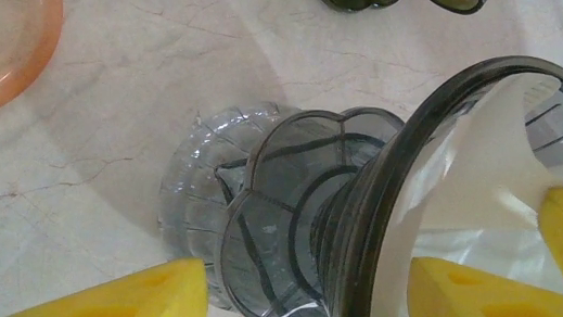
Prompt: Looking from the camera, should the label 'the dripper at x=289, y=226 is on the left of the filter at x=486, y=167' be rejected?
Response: no

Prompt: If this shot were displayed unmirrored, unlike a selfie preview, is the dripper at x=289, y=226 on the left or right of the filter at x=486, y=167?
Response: left

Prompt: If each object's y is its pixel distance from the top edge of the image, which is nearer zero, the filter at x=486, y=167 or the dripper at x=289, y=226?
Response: the filter

